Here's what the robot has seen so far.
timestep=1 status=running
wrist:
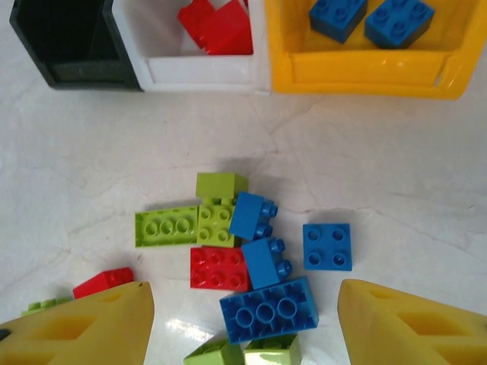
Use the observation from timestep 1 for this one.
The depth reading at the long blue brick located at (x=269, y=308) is 8 in.
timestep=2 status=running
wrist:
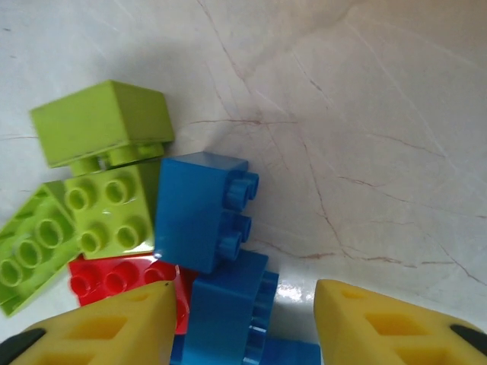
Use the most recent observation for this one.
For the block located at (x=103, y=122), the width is 1 in.
